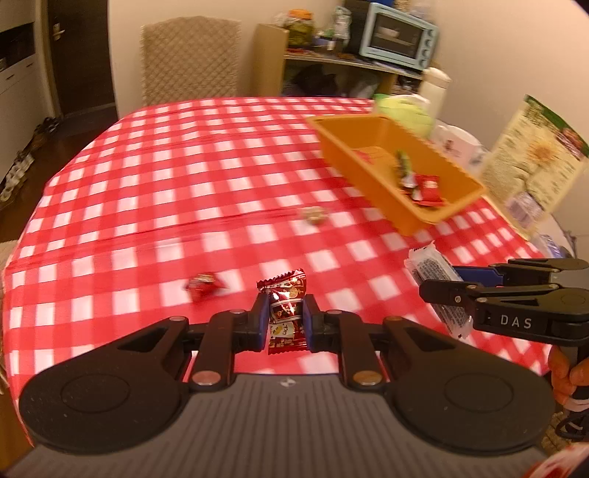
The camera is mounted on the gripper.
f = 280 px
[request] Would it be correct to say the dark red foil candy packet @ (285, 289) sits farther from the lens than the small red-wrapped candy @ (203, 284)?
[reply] No.
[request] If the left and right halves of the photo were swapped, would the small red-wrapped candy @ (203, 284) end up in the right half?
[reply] Yes.
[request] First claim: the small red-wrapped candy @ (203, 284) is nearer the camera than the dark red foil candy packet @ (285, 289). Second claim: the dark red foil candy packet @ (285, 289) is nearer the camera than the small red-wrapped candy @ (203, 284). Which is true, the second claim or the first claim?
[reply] The second claim.
